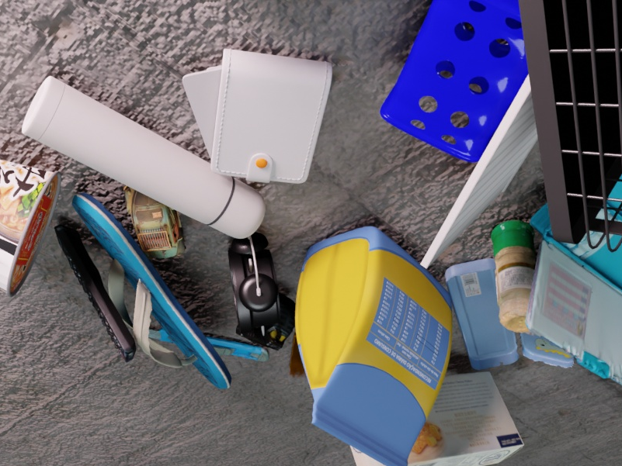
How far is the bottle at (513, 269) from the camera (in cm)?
69.0
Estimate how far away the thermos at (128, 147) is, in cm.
63.0
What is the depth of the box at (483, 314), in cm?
82.0
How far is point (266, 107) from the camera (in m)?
0.577
